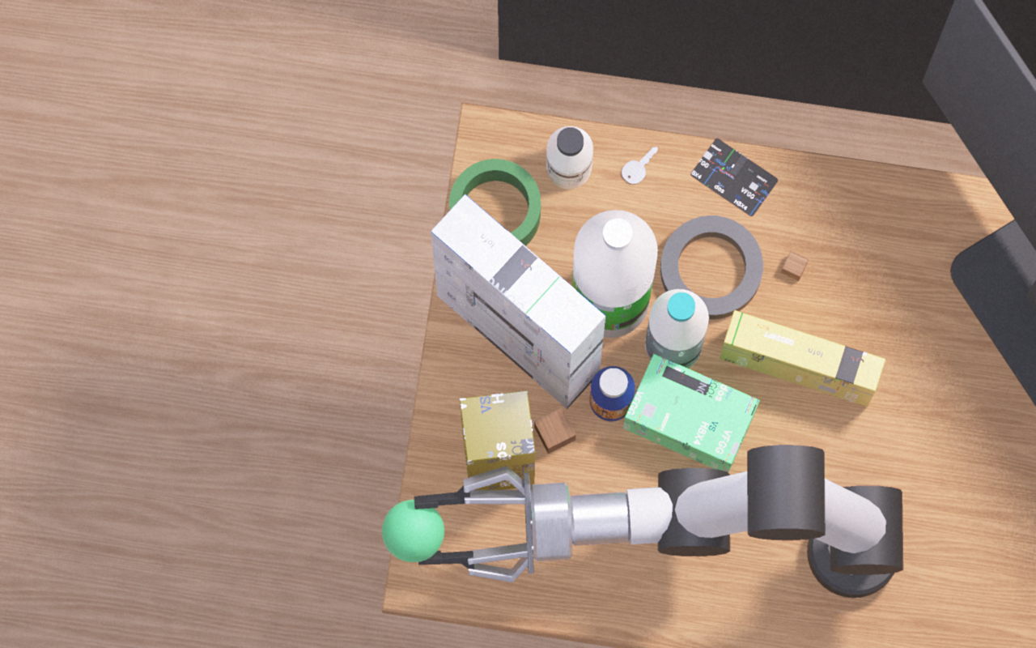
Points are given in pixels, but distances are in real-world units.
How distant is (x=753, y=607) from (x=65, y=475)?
4.236ft

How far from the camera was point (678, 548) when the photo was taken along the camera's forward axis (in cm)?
373.0

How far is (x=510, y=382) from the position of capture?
391.0cm

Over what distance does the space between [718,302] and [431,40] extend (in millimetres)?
1145

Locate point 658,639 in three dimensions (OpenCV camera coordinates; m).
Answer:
(0.154, 0.346, 3.848)

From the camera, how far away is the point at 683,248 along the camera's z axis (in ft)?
12.885

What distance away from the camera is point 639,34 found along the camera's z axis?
4712 mm

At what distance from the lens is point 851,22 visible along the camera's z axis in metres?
4.526

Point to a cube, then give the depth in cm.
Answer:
[794,266], 391.5 cm

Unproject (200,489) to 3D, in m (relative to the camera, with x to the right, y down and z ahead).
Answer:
(-0.434, 0.226, 4.792)

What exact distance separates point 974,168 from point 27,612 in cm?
144.5

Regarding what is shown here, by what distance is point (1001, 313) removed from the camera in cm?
391.7

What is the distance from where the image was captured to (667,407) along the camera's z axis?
3836mm

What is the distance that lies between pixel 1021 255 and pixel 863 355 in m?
0.244

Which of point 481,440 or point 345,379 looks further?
point 345,379

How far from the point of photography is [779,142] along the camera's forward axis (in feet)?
16.070

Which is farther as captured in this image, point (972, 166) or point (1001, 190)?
point (972, 166)

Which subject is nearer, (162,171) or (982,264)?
(982,264)
